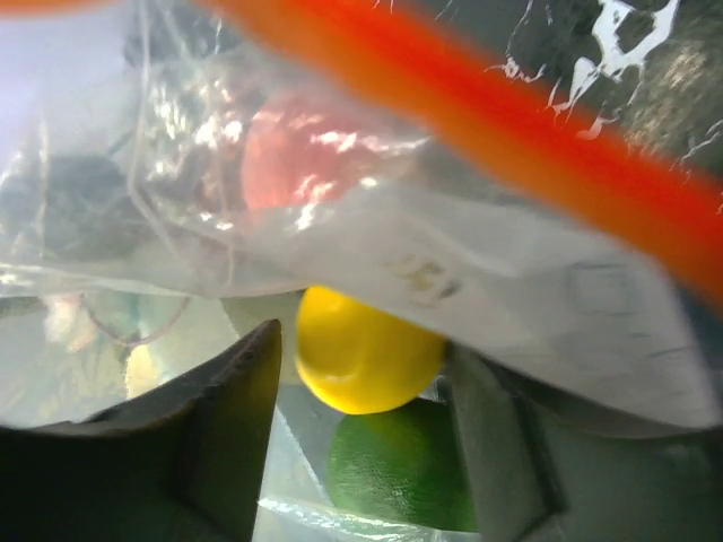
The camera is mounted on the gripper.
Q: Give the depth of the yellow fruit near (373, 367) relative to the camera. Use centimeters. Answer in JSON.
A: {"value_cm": 14.3}
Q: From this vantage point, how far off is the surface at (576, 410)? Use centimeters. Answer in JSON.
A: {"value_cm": 7.8}
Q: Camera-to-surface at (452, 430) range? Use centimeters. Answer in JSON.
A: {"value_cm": 15.5}
